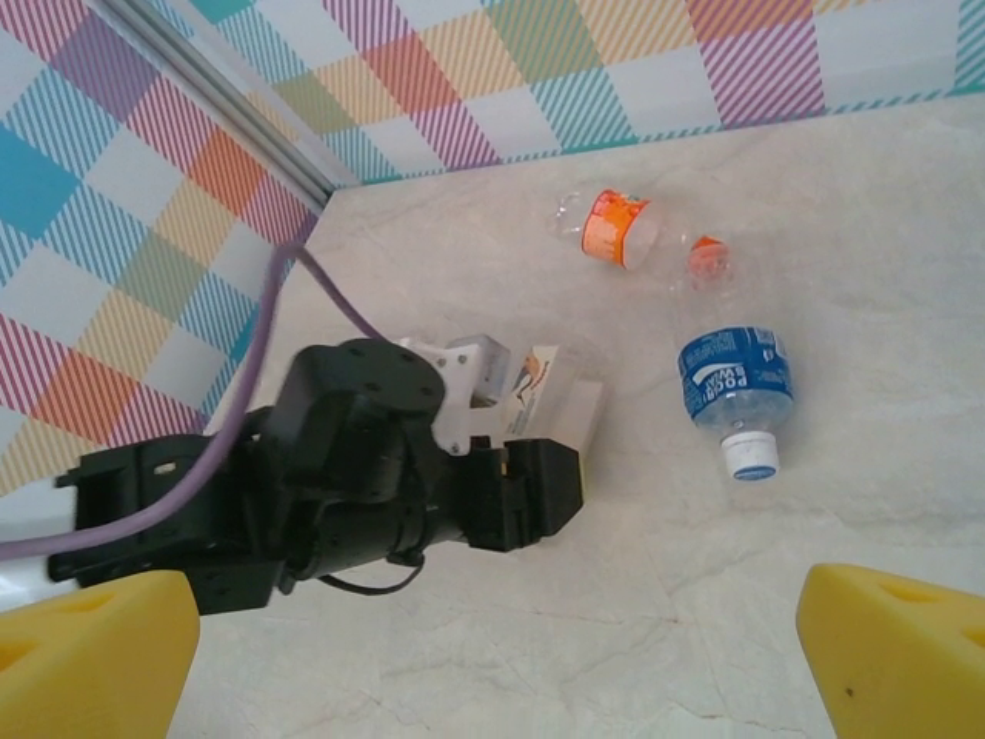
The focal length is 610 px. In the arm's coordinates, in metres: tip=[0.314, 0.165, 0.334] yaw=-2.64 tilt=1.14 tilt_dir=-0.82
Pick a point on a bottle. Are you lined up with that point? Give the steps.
Bottle: at (733, 365)
Going straight down, the gripper lands at: (782, 737)
Gap right in the picture ≈ 0.032 m (measured parallel to the ground, though from here the point appears left of the landing spot)
Gap up in the picture ≈ 0.192 m
Picture right, in the arm's axes = (cos(yaw), sin(yaw)) = (cos(-2.64), sin(-2.64)) = (-0.877, -0.481)
Picture up, in the arm's axes = (-sin(yaw), cos(yaw)) = (0.481, -0.877)
Move = gap right × picture right + gap up × picture up = 0.032 × (-0.877, -0.481) + 0.192 × (0.481, -0.877) = (0.064, -0.184) m
New position = tip + move = (0.314, 0.165) + (0.064, -0.184) = (0.378, -0.019) m
Length of the move = √(0.064² + (-0.184)²) = 0.195 m
Lined up (within 0.02 m)? 0.195 ≥ 0.02, so no
